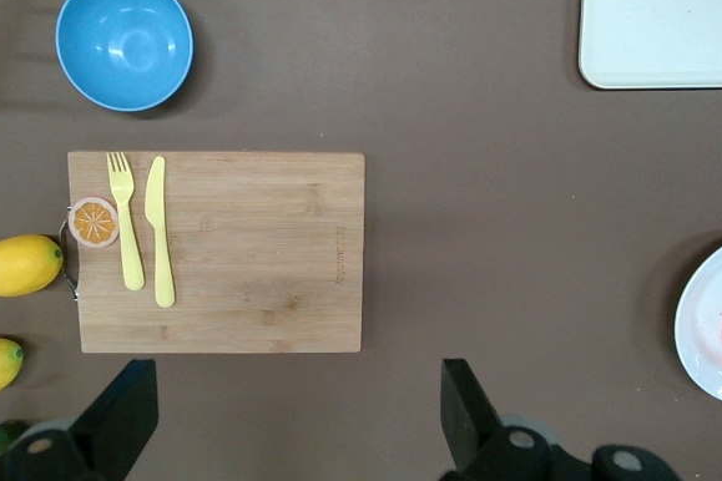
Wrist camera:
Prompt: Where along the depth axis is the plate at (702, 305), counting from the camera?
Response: 59.2 cm

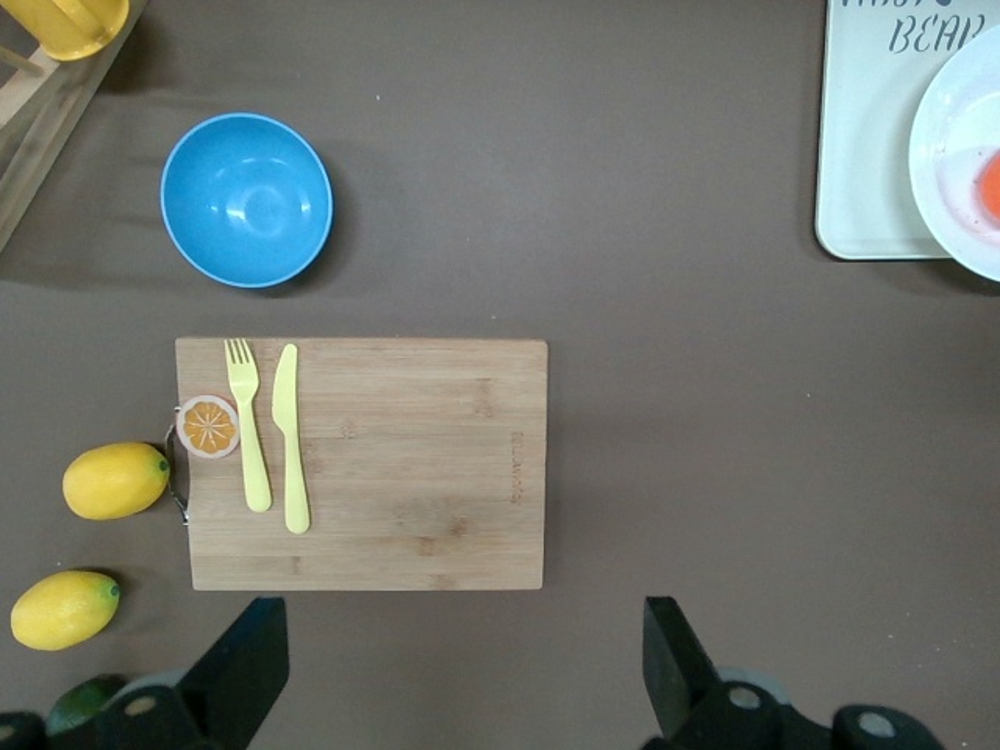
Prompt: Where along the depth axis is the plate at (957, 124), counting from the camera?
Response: 54.3 cm

